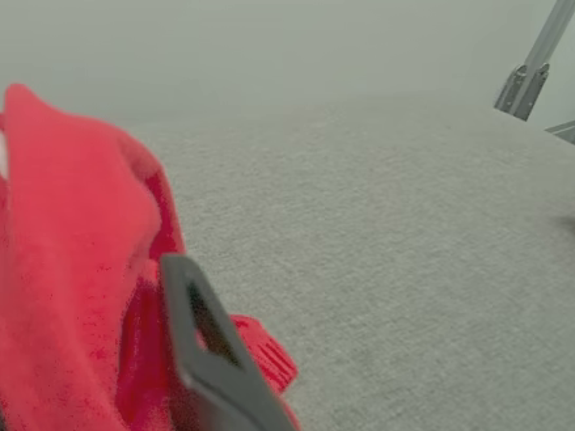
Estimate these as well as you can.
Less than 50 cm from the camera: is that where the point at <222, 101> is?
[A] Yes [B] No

[B] No

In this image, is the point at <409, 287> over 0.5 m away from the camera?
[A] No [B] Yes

[A] No

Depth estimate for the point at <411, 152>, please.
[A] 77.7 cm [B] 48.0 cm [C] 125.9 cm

[B] 48.0 cm

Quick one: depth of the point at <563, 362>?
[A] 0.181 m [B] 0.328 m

[B] 0.328 m

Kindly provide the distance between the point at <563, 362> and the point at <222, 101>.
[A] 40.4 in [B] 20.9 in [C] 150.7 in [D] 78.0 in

[B] 20.9 in

